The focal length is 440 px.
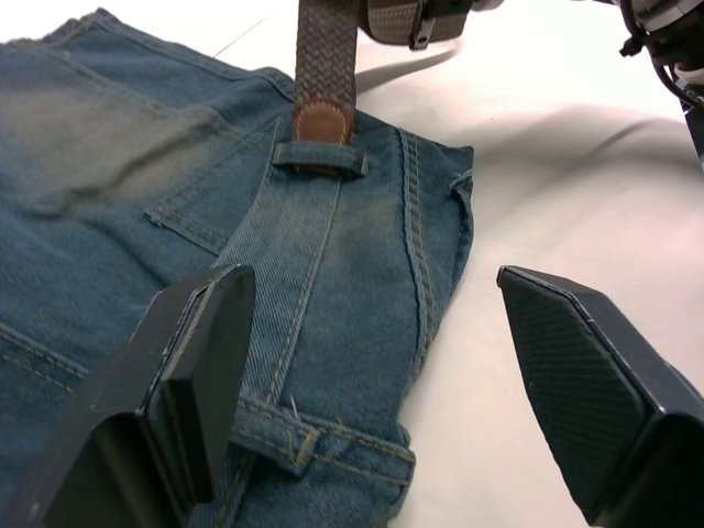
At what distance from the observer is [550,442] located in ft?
0.264

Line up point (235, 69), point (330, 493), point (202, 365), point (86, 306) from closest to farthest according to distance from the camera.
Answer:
point (202, 365) < point (330, 493) < point (86, 306) < point (235, 69)

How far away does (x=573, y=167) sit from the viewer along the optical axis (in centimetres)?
28.1

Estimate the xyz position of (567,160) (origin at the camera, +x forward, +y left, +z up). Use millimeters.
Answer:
(286, -146, 69)

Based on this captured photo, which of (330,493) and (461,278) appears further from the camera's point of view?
(461,278)

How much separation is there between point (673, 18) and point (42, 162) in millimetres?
374

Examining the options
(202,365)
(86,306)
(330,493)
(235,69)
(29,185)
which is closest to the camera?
(202,365)

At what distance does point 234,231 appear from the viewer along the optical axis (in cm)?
21.8

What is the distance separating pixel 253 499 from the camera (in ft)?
0.450

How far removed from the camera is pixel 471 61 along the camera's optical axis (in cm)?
37.2

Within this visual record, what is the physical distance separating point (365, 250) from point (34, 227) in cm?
15.9

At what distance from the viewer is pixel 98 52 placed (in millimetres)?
320

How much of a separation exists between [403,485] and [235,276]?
100 mm

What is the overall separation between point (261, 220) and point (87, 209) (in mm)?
87

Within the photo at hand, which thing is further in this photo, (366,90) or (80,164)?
(366,90)

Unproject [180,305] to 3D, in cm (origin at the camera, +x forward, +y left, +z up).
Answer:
(7.2, 2.8, -0.7)

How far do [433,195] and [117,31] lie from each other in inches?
11.62

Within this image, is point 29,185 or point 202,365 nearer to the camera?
point 202,365

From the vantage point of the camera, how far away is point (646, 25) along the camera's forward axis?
26.1cm

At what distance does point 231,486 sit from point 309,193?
0.154 metres

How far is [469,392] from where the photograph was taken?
0.171m

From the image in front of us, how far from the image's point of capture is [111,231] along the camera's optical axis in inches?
8.22

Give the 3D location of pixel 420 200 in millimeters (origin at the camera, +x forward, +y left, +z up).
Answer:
(246, -41, 36)
